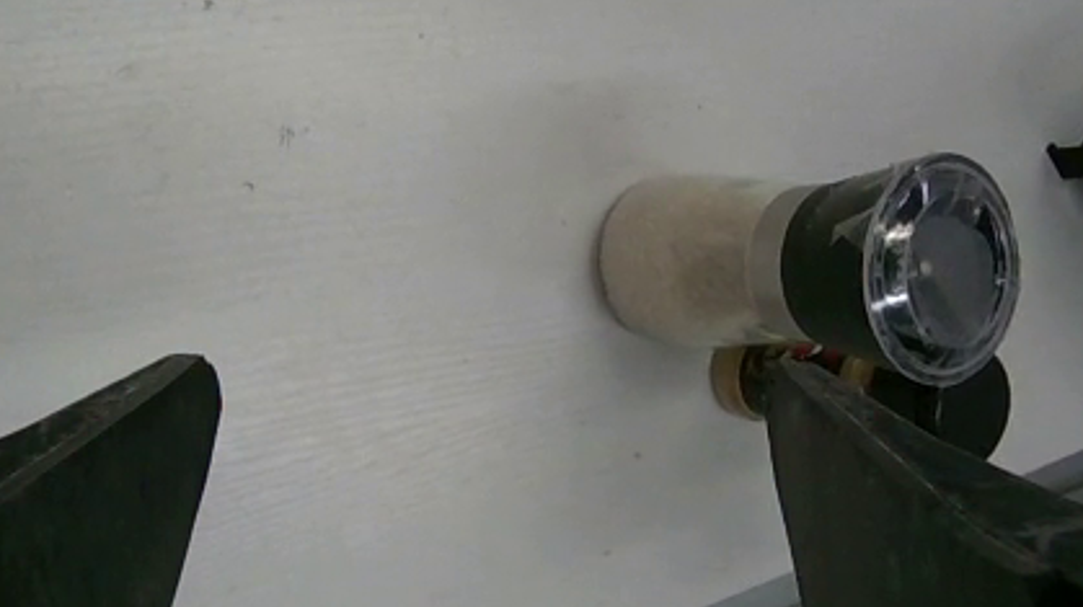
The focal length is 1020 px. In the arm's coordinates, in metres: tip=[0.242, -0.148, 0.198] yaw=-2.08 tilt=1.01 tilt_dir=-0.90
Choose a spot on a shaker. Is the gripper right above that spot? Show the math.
Shaker: at (712, 264)
Going straight down, the gripper lands at: (198, 331)
Error right in the image ~ 0.144 m
Error up in the image ~ 0.021 m
Image right, in the arm's axes = (cos(yaw), sin(yaw)) = (cos(-2.08), sin(-2.08)) = (-0.487, -0.873)
Image up, in the arm's axes = (-sin(yaw), cos(yaw)) = (0.873, -0.487)
Move = error right * image right + error up * image up = 0.144 * (-0.487, -0.873) + 0.021 * (0.873, -0.487) = (-0.052, -0.136) m
Target = tip + move = (0.242, -0.148) + (-0.052, -0.136) = (0.190, -0.284) m
Distance to move = sqrt((-0.052)**2 + (-0.136)**2) = 0.146 m
Lined up (within 0.02 m)? 0.146 >= 0.02, so no
